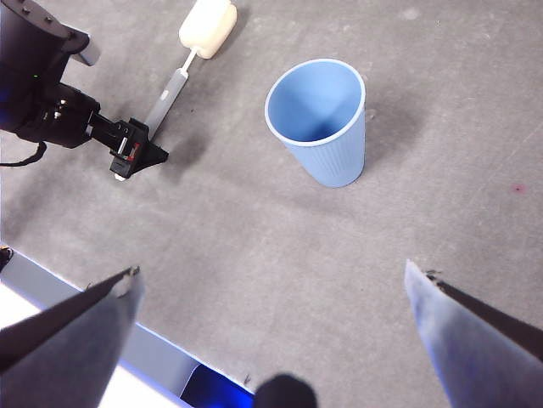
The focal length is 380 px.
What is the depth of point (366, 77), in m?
0.429
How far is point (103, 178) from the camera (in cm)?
49.3
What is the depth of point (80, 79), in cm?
58.5
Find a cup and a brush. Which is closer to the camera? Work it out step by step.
Cup: pixel (318, 119), depth ≈ 36.9 cm
Brush: pixel (170, 89), depth ≈ 50.3 cm
Comparison: 36.9 < 50.3
Closer to the camera: cup
